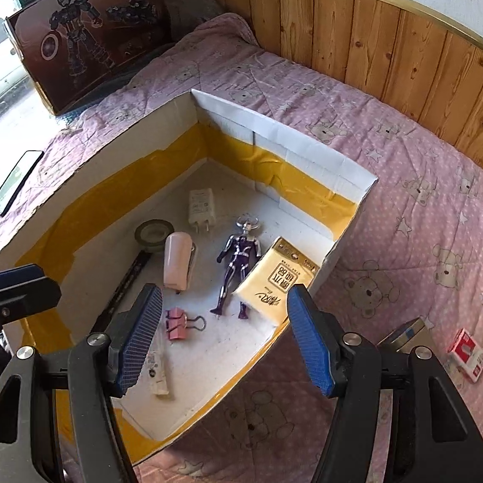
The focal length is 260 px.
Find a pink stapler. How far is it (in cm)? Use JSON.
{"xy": [178, 260], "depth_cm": 25.8}
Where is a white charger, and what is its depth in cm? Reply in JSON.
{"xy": [201, 205], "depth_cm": 30.6}
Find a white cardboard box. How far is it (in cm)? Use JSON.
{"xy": [279, 132], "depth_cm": 22.3}
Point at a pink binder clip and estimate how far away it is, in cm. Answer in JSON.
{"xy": [178, 323], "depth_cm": 24.8}
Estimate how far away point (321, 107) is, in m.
0.416
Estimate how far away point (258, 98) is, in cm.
44.7
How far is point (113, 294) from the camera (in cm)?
26.8
